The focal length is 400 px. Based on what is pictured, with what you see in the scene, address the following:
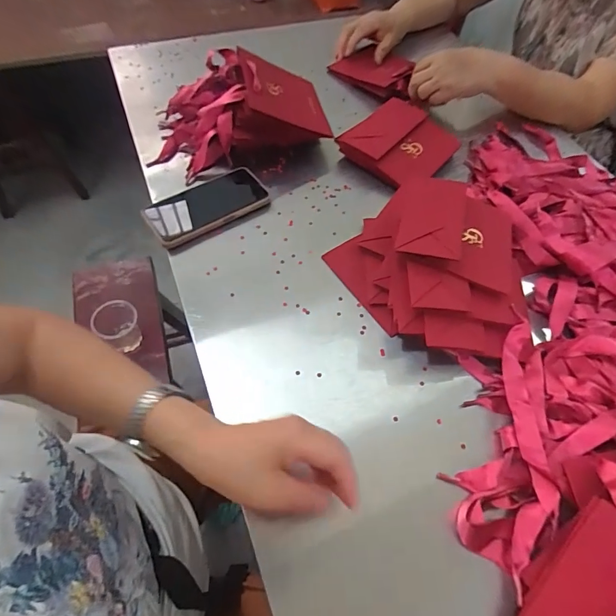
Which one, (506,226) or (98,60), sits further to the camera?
(98,60)

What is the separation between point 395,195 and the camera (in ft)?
1.863

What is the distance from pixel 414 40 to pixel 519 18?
10.66 inches

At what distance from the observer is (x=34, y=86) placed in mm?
1276

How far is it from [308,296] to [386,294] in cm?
9.5

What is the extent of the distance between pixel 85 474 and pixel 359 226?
41.7cm

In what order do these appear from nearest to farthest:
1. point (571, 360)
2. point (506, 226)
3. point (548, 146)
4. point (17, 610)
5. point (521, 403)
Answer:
point (17, 610)
point (521, 403)
point (571, 360)
point (506, 226)
point (548, 146)

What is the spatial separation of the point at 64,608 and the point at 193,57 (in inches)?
33.62

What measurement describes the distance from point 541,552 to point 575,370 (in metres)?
0.196

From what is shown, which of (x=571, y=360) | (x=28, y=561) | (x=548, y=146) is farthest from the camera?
(x=548, y=146)

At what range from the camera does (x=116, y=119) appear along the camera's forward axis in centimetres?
131.0

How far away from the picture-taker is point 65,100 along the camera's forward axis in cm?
129.7

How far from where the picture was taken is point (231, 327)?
466 millimetres

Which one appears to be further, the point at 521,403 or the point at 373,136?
the point at 373,136

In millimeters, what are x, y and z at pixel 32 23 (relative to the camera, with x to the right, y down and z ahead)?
(-831, -862, 1180)

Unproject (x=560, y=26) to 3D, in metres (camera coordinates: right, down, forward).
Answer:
(0.528, -0.588, 0.808)

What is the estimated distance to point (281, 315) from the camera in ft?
1.565

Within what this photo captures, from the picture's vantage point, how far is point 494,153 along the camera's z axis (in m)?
0.616

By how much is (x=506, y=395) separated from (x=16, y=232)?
1.692 metres

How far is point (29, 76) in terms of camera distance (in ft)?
4.103

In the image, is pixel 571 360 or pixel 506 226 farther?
pixel 506 226

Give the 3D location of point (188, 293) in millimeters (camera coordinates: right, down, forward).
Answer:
(-144, -18, 477)

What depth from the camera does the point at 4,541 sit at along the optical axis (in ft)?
0.724
